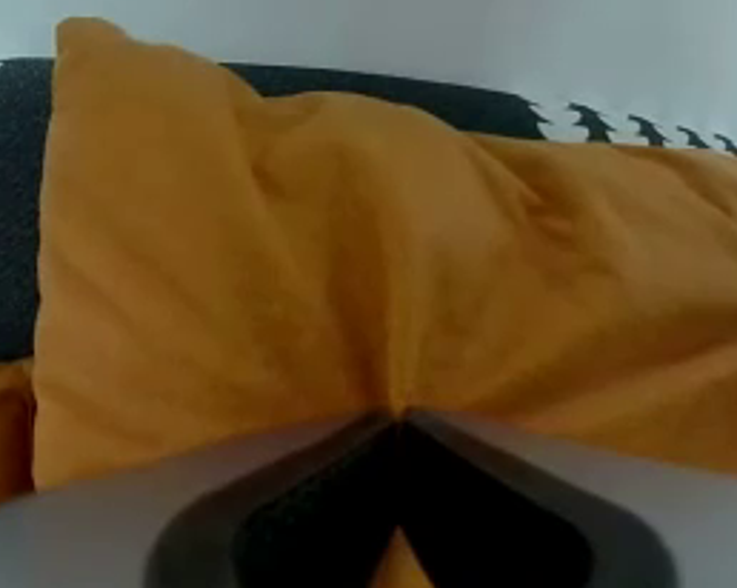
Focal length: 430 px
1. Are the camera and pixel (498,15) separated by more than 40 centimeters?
no
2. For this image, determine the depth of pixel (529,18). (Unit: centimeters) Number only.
23.8
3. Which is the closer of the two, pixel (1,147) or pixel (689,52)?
pixel (1,147)
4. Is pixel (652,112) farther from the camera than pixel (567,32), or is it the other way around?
pixel (652,112)
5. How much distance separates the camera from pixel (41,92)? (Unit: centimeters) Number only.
18.8
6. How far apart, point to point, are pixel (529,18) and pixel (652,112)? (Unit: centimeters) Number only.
15.2
